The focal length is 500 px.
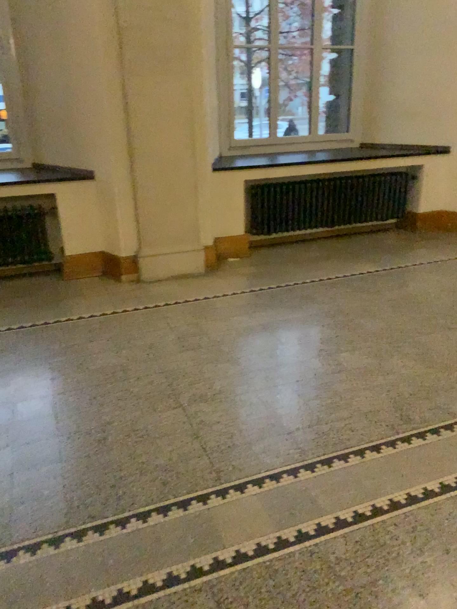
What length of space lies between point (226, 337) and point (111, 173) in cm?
186

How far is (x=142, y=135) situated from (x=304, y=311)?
194 cm

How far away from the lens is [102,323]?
360cm

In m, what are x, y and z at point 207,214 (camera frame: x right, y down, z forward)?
(-0.19, -0.79, 4.76)

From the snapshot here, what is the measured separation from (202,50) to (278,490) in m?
3.57

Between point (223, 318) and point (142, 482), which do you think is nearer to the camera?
point (142, 482)

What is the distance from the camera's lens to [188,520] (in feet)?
6.10

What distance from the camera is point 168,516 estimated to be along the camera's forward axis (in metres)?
1.89

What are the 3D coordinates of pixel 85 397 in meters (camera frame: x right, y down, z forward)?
(-0.75, 0.53, 2.67)

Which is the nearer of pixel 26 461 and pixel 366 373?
pixel 26 461

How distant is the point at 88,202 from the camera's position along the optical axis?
14.6 ft

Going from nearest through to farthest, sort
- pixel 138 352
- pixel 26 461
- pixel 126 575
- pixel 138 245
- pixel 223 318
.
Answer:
pixel 126 575 → pixel 26 461 → pixel 138 352 → pixel 223 318 → pixel 138 245

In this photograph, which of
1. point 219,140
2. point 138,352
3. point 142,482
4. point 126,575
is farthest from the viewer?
point 219,140

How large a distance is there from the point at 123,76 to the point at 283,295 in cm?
213

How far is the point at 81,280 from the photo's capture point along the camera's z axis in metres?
4.53

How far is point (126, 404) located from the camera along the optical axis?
8.55 ft

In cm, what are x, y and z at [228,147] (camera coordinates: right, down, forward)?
(1, -148, 496)

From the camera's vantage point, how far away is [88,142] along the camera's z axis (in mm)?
4297

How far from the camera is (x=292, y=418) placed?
246cm

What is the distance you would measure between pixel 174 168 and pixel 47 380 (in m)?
2.19

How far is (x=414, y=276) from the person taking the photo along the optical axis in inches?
172

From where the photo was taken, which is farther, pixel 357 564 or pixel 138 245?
pixel 138 245

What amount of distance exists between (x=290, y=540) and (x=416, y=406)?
110 cm
